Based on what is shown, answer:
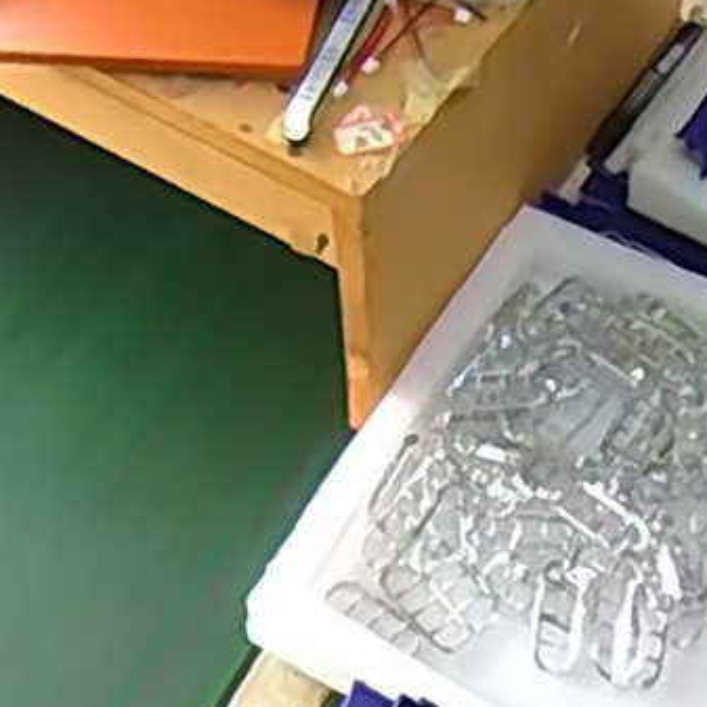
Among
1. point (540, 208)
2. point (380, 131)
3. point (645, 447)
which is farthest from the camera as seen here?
point (540, 208)

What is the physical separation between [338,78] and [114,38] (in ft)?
0.349

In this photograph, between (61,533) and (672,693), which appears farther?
(61,533)

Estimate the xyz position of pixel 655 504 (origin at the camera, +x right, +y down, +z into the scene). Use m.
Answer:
(0.149, 0.074, 0.667)

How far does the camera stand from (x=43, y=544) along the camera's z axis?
74.7cm

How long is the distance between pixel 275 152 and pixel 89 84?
105 mm

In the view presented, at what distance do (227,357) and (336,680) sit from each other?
0.816 ft

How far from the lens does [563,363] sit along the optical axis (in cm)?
71.6

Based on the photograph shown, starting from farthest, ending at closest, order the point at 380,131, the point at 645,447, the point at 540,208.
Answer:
the point at 540,208 > the point at 645,447 > the point at 380,131

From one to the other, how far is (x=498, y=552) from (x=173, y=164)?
244 millimetres

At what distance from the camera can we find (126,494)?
77.6 centimetres

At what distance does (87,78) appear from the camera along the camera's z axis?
2.031 ft

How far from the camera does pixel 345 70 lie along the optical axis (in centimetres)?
60.3

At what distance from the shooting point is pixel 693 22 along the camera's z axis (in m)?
0.917

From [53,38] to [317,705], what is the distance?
34.1 centimetres

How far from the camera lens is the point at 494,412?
0.698m

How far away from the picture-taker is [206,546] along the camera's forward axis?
77.3cm

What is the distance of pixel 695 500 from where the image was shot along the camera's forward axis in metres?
0.667

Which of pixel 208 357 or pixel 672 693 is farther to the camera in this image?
pixel 208 357

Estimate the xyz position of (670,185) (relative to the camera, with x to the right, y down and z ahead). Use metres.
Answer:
(0.173, -0.092, 0.733)

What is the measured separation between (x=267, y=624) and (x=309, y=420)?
0.193 metres

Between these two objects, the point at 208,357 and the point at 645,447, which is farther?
the point at 208,357

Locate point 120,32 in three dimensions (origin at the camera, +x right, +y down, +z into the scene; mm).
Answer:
(-107, -148, 616)
